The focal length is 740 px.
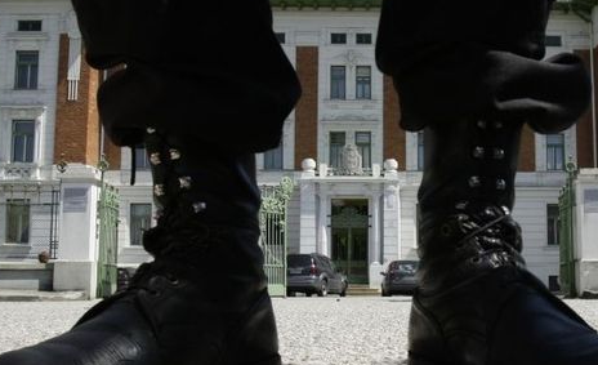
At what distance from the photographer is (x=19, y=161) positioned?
2484 centimetres

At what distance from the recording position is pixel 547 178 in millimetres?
24400

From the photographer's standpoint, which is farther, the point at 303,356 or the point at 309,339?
the point at 309,339

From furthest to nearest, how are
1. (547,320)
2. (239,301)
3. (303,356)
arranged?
(303,356), (239,301), (547,320)

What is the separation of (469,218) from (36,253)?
75.8 feet

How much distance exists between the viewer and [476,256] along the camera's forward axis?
119cm

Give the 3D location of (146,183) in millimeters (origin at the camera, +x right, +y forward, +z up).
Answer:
(-4869, 24095, -49)

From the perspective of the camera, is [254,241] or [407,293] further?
[407,293]

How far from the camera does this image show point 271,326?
1.36 m

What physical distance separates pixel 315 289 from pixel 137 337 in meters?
16.9

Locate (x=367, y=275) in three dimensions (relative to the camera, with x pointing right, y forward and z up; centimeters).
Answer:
(219, 2349, -295)

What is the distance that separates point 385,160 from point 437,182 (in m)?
23.6

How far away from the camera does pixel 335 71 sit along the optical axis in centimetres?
2567

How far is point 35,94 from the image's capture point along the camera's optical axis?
25.0 m

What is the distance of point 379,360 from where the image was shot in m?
2.16

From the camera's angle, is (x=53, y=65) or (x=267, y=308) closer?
(x=267, y=308)

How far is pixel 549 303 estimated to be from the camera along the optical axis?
112 cm

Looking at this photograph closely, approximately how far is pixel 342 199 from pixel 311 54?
5204mm

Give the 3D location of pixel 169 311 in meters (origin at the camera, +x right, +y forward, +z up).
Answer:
(-0.20, 1.16, -0.20)

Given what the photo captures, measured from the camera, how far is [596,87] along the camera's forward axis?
2506cm

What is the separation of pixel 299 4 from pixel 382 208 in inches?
298

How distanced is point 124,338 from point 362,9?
83.2 feet

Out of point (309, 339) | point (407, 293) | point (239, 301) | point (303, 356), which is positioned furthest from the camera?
point (407, 293)
